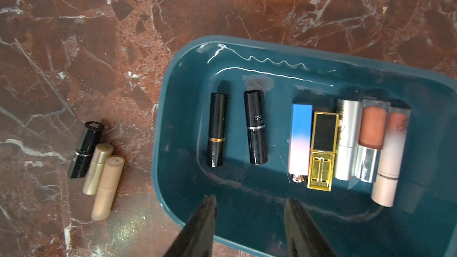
What move in the gripper's own frame would carry the fingertips to the black lipstick at pixel (253, 104) in cm? Format: JSON Count left and down and forward as positive.
=> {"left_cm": -0.4, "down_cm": -0.2, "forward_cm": 10.7}
Quick one: lateral offset from the jaws to the teal storage box at pixel (415, 230) in cm? Format: JSON Use signs: + is left.
=> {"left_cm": -14.6}
Tell me the distance between the camera and the teal storage box at pixel (415, 230). [cm] Format: JSON
=> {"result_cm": 15.7}
